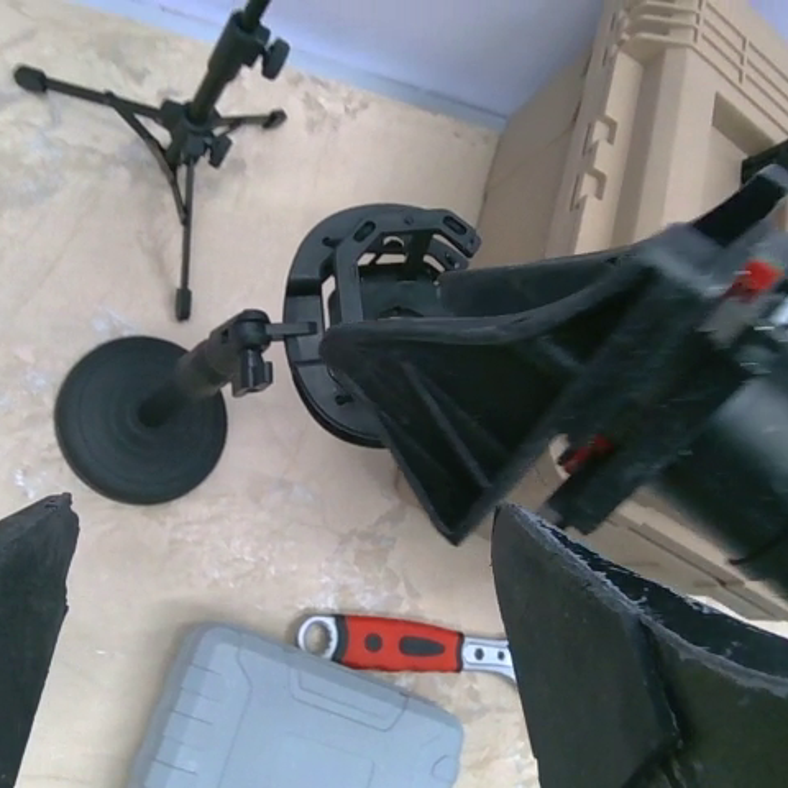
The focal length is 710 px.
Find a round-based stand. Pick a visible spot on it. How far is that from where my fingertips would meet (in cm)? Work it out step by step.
Where the fingertips would meet: at (284, 516), depth ≈ 14.8 cm
Round-based stand: at (140, 460), depth ≈ 44.2 cm
Forward = object depth - fingertip depth = 44.2 - 14.8 = 29.4 cm
Right of the fingertips ≈ -10.6 cm
Down from the fingertips ≈ 1.3 cm
Straight-line distance = √(forward² + right² + down²) = √(29.4² + (-10.6)² + 1.3²) = 31.3 cm
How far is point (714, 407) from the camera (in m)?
0.160
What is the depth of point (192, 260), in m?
0.504
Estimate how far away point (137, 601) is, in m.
0.431
